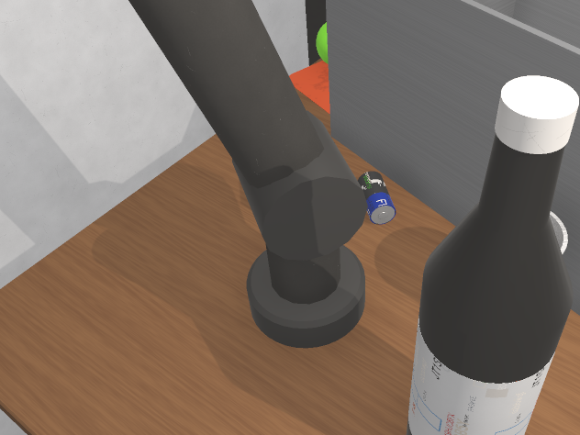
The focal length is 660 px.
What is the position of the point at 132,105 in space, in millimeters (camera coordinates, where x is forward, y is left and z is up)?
(858, 202, 144)

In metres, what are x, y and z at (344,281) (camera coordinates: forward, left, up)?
(0.538, -0.045, -0.052)

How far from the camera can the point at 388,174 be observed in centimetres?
67.3

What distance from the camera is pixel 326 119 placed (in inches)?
29.70

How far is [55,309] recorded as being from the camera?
586 millimetres

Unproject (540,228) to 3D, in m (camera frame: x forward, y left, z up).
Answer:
(0.289, -0.112, -0.005)

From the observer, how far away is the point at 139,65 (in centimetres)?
83.9

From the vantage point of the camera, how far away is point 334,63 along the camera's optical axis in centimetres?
65.7

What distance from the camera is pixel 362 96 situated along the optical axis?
25.35 inches

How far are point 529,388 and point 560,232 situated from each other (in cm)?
16.0

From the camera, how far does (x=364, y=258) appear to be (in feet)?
1.971

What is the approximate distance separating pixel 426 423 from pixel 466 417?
4.1 centimetres

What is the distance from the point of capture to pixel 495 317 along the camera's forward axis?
30.5 centimetres

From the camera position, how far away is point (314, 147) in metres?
0.430
